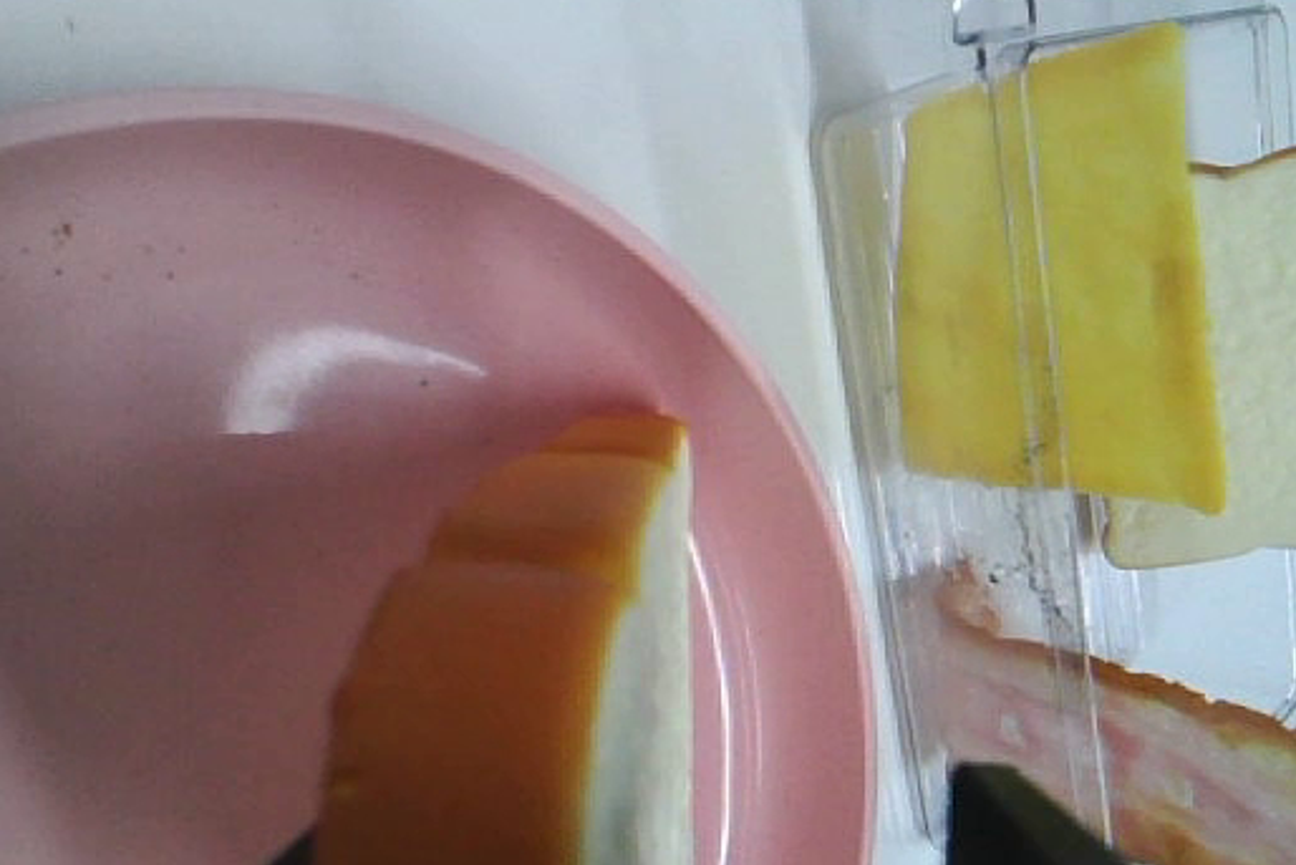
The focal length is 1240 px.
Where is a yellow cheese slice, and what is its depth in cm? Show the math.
Location: (1138, 409)
Opposite edges: (1026, 74), (1067, 486)
Size in the image = sqrt((1067 - 1026)**2 + (486 - 74)**2) = 414 px
Real size ~ 7.6 cm
Distance = focal length * real size / size in the image = 1240 * 7.6 / 414 = 22.8 cm
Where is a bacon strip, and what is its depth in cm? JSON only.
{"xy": [1226, 795], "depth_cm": 23.6}
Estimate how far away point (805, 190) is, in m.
0.262
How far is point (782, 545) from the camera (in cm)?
22.1
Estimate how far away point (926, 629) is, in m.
0.286
